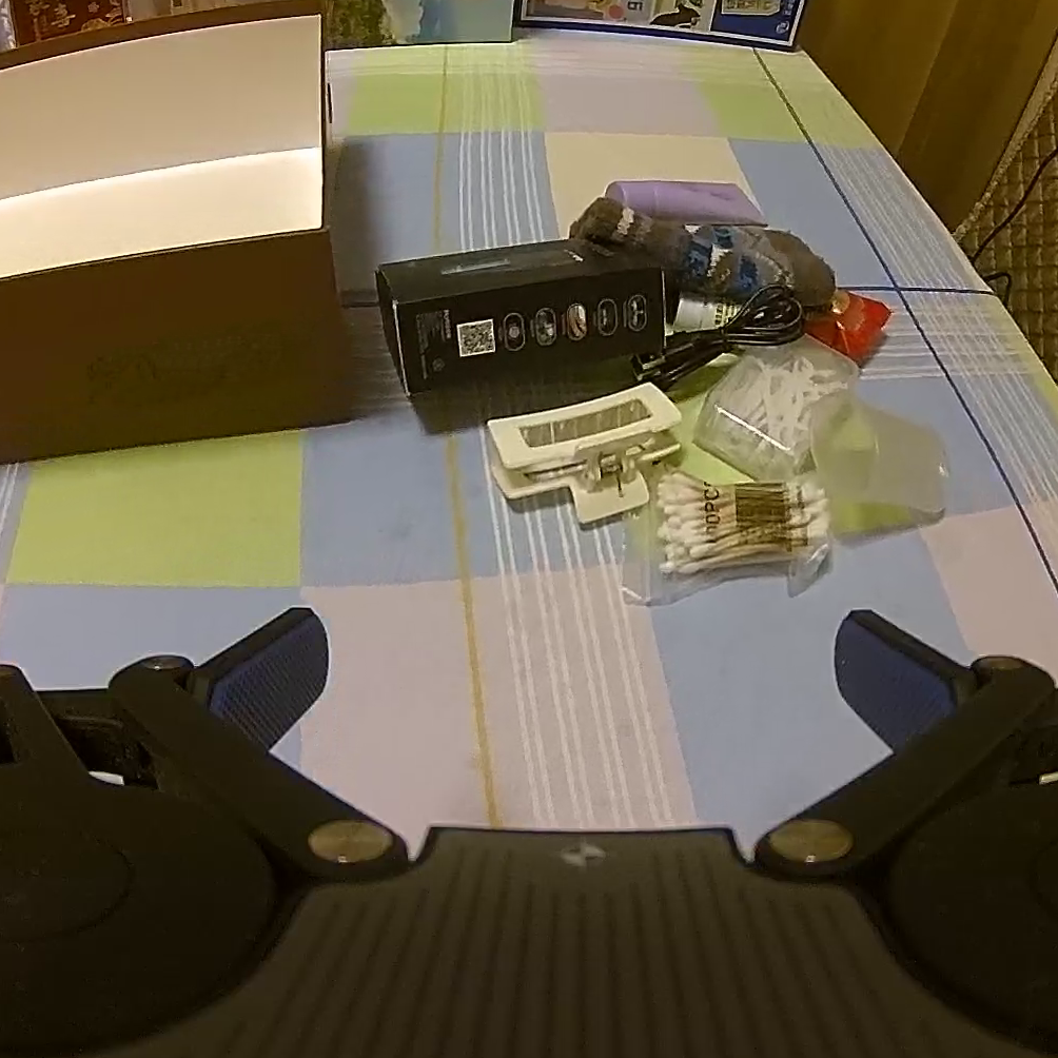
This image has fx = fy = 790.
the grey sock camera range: 15.8 inches.
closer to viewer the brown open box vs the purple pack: The brown open box.
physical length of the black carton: 5.2 inches.
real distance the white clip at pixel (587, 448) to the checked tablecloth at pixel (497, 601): 2.9 inches.
